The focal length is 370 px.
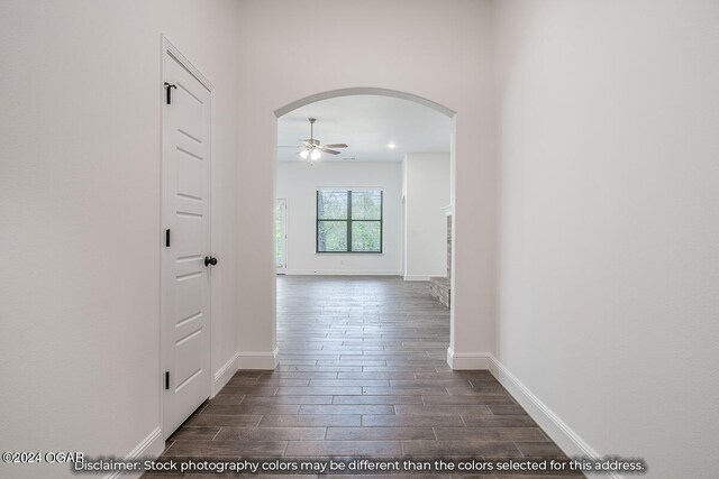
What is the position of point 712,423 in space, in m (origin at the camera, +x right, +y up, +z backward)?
(1.17, -0.61, -1.24)

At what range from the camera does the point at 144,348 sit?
1.91 metres

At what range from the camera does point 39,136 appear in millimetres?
1281

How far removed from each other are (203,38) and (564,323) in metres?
2.94

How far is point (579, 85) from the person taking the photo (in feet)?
6.40

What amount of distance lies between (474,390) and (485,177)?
1.76m

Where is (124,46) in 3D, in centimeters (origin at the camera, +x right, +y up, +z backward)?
(-109, 89, -173)

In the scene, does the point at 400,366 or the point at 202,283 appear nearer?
the point at 202,283

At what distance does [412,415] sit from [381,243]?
8544 millimetres

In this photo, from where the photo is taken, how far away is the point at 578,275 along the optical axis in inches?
76.7

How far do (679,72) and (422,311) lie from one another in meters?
4.88

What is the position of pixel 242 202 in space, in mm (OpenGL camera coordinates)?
(-1028, 325, -3275)

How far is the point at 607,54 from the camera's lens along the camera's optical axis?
173 cm

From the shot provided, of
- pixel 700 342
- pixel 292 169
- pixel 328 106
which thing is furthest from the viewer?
pixel 292 169

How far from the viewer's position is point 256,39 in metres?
3.28

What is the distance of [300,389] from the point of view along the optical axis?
2.87m

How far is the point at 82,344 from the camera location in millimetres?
1477

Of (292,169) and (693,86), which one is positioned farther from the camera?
(292,169)

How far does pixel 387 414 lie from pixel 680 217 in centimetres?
194

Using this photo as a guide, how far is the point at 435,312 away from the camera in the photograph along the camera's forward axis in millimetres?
5836

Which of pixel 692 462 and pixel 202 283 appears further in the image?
pixel 202 283

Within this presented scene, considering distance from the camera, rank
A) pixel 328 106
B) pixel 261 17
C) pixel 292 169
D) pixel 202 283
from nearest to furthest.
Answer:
pixel 202 283 → pixel 261 17 → pixel 328 106 → pixel 292 169

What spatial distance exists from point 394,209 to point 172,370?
29.8ft
